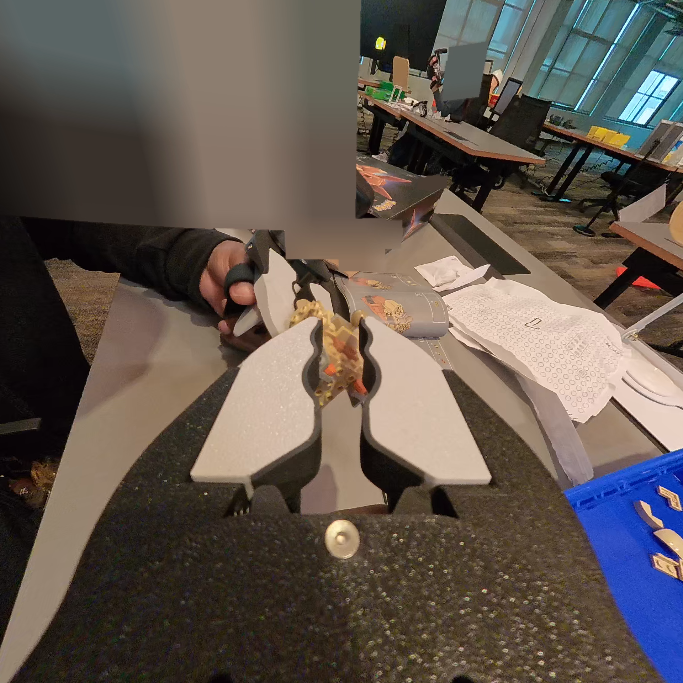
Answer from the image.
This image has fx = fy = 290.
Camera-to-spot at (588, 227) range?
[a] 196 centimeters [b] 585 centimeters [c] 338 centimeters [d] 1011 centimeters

c

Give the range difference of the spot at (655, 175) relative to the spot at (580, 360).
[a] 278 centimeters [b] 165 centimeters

a

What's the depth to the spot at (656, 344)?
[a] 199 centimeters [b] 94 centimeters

a

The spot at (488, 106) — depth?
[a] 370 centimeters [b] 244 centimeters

a

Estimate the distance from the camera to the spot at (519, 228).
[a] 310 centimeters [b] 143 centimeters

a

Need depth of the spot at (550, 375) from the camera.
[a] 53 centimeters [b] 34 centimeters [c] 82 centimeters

b

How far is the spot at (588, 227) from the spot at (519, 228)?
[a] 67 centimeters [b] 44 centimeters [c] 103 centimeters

c

